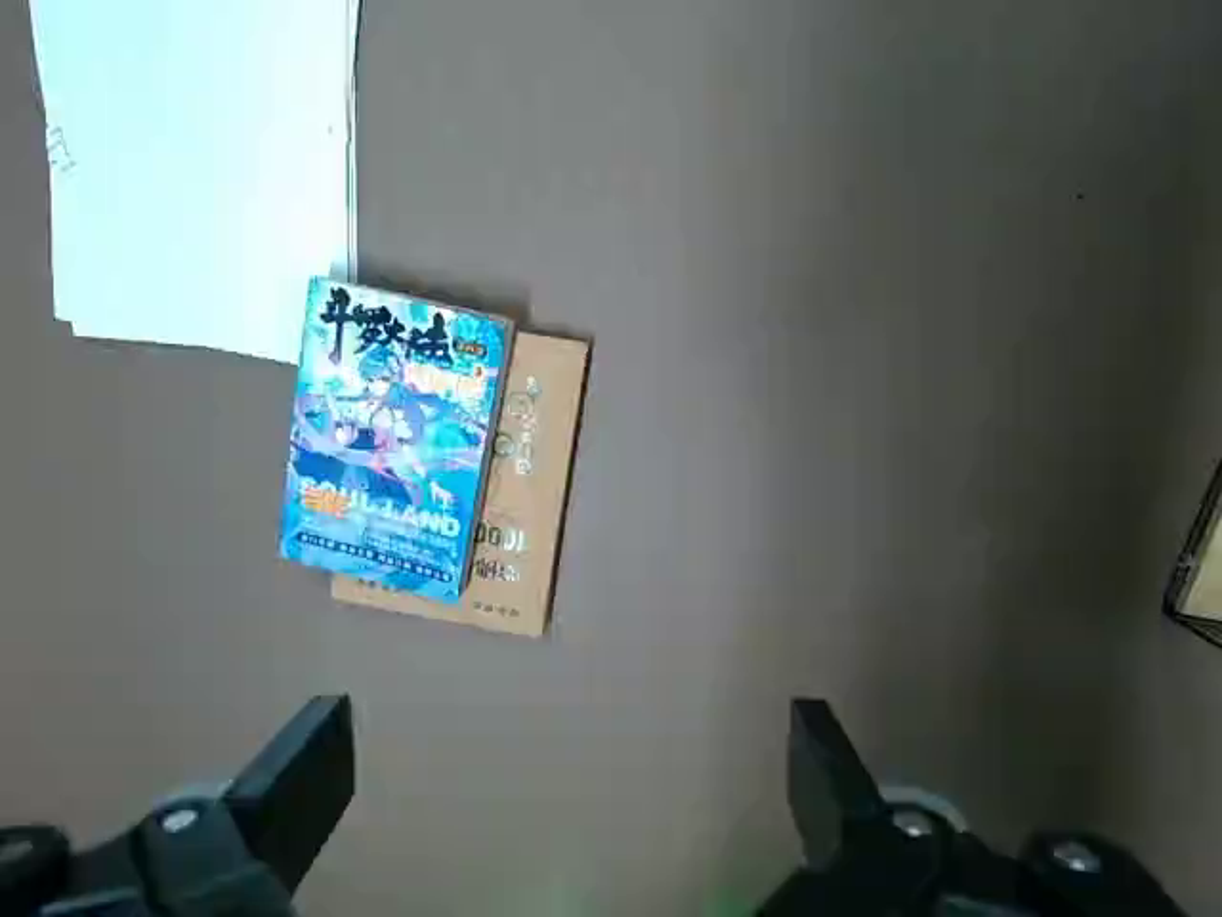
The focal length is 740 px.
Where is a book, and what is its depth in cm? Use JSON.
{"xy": [401, 373], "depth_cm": 51.5}
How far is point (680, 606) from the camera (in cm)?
58.3
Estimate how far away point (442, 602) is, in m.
0.586
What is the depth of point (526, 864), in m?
0.653
